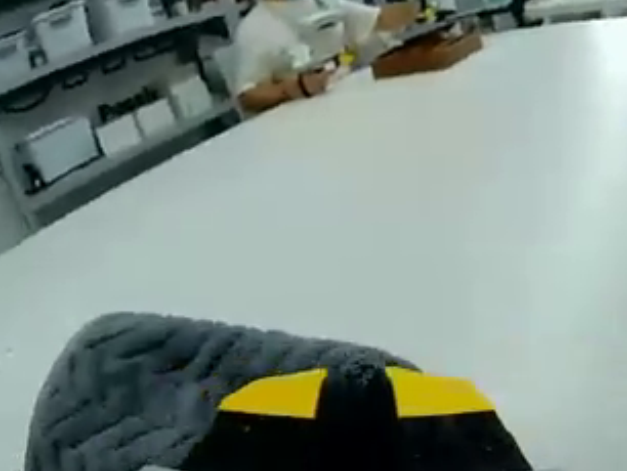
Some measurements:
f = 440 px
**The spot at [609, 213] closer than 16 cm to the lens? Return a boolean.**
False

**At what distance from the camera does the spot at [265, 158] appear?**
The spot at [265, 158] appears at a camera distance of 75.9 cm.

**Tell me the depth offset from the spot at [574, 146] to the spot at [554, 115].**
Behind the spot at [574, 146], at a greater camera distance, sits the spot at [554, 115], by 9.5 cm.

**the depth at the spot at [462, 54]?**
The camera's distance to the spot at [462, 54] comes out to 113.2 cm.

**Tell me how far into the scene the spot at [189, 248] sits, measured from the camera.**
From the viewpoint of this photo, the spot at [189, 248] is 50.6 cm away.

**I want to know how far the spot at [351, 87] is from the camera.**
The camera's distance to the spot at [351, 87] comes out to 119.4 cm.

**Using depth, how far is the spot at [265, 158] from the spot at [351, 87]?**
The Euclidean distance from the spot at [265, 158] to the spot at [351, 87] measures 55.7 cm.

